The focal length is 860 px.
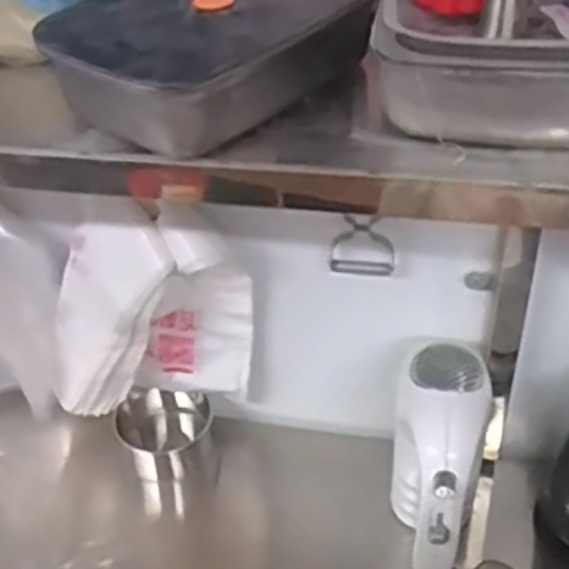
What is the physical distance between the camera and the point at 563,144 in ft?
1.43

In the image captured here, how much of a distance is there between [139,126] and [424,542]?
1.433 ft

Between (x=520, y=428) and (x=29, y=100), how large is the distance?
0.54m

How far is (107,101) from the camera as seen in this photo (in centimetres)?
43.9

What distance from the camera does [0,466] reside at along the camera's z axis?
0.89 m

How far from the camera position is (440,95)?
0.42 m

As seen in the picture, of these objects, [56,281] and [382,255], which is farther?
[56,281]

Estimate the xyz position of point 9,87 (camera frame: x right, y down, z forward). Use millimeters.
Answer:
(-175, -126, 543)

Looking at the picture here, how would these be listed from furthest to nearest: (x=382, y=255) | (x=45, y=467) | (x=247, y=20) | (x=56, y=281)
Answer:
(x=45, y=467)
(x=56, y=281)
(x=382, y=255)
(x=247, y=20)

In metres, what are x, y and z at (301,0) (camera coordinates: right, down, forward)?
(0.010, -0.161, 0.488)

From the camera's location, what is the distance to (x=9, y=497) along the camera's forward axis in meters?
0.92

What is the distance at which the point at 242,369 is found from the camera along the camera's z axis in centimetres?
83.7

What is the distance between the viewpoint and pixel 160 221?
71.3 centimetres

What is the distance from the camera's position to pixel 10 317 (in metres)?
0.82

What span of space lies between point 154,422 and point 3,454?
160 mm

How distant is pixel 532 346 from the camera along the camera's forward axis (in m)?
0.75

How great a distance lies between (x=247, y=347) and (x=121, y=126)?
0.40 m

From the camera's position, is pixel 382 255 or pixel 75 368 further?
pixel 75 368

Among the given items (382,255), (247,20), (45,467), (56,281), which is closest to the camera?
(247,20)

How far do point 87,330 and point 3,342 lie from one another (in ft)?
0.33

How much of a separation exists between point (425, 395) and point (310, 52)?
32.9 centimetres

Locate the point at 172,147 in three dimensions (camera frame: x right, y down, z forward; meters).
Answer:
(-0.058, -0.071, 0.444)

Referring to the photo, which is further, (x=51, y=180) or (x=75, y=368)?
(x=75, y=368)
